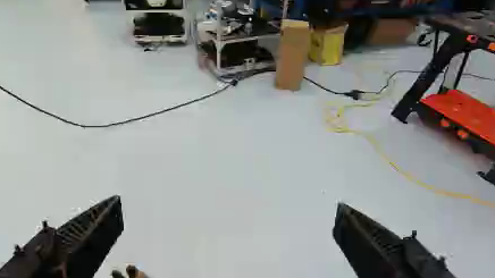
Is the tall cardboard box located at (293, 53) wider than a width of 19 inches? No.
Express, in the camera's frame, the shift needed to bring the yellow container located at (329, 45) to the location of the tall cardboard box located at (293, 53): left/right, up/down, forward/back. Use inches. Left by 15.5 inches; down by 7.9 inches; back by 15.4 inches.
